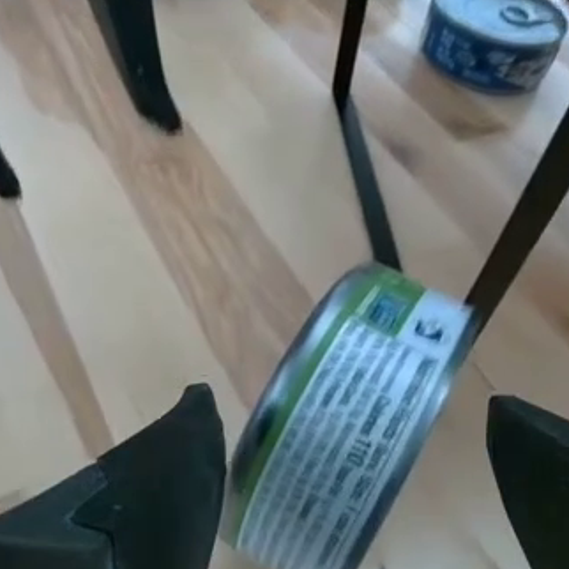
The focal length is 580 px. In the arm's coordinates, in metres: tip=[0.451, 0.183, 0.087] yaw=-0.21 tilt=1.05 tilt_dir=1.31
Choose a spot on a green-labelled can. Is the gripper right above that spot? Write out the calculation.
Green-labelled can: at (347, 419)
Spot straight below the gripper: (365, 418)
Error right in the image: about -0.003 m
Error up in the image: about 0.000 m
Image right, in the arm's axes = (cos(yaw), sin(yaw)) = (cos(-0.21), sin(-0.21)) = (0.978, -0.208)
Image up, in the arm's axes = (-sin(yaw), cos(yaw)) = (0.208, 0.978)
Move = error right * image right + error up * image up = -0.003 * (0.978, -0.208) + 0.000 * (0.208, 0.978) = (-0.003, 0.001) m
Target = tip + move = (0.451, 0.183) + (-0.003, 0.001) = (0.448, 0.184) m
Length of the move = sqrt((-0.003)^2 + 0.001^2) = 0.003 m
Lined up (within 0.02 m)? 0.003 < 0.02, so yes
